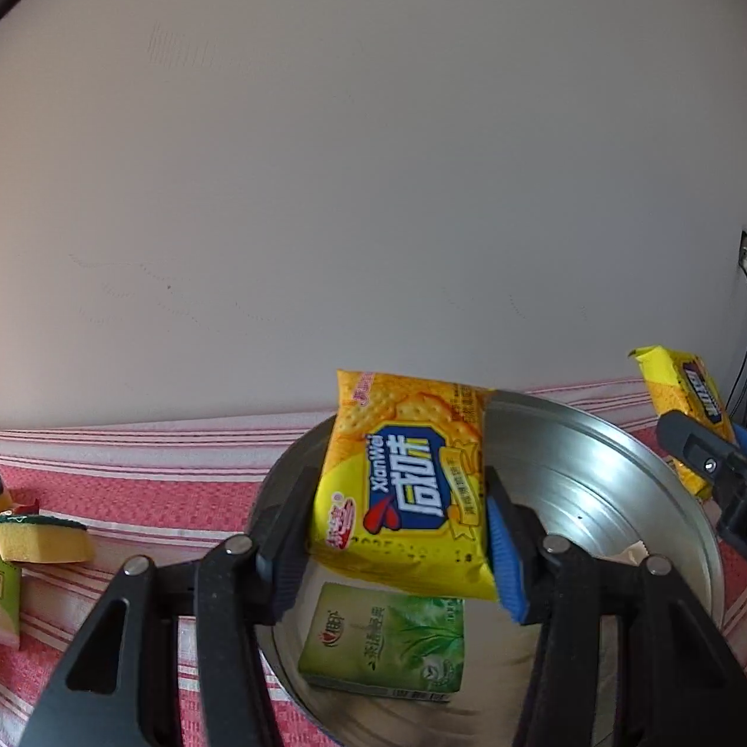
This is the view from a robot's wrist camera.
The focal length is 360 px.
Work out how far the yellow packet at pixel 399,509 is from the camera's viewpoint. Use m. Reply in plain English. The yellow packet at pixel 399,509 appears at a camera distance of 0.083 m.
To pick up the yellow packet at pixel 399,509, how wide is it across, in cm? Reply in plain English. The yellow packet at pixel 399,509 measures 4.2 cm across.
